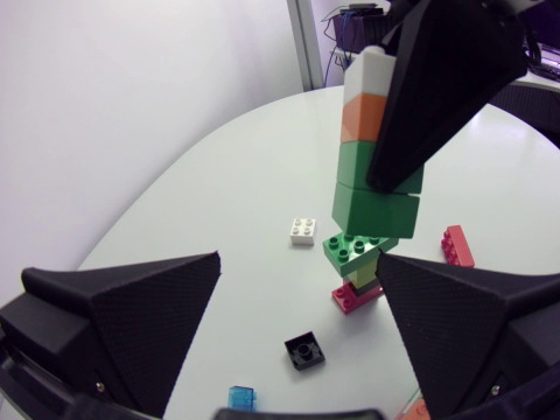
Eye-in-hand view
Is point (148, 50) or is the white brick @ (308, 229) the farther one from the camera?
Point (148, 50) is further.

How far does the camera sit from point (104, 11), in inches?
Approximately 13.9 in.

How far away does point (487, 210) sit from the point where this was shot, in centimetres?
31.3 cm.

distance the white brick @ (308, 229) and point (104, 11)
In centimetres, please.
It's about 61.8 cm.

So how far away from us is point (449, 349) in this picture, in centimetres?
The depth is 5.3 cm.

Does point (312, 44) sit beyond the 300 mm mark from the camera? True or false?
True.

